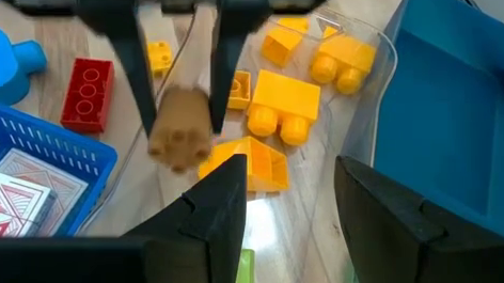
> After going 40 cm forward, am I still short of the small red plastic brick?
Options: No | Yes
No
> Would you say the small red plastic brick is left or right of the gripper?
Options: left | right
left
